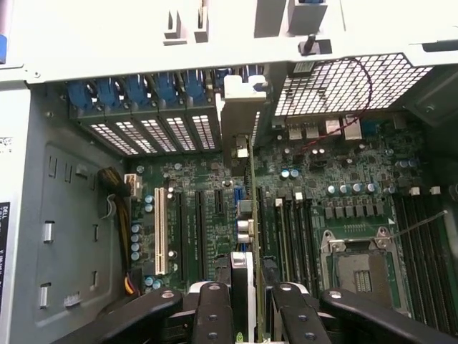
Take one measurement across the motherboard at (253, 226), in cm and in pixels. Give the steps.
Physical size ≈ 31.7 cm
Opposite edges: (132, 226), (444, 226)
Apparent size = 444 − 132 = 312 px
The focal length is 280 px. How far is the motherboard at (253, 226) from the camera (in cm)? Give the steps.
Depth = focal length × physical size ÷ apparent size = 280 × 31.7 ÷ 312 = 28.4 cm
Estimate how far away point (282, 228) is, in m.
0.286
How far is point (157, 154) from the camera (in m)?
0.305
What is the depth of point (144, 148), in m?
0.284
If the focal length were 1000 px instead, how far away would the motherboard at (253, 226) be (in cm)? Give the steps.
Depth = focal length × physical size ÷ apparent size = 1000 × 31.7 ÷ 312 = 101.6 cm
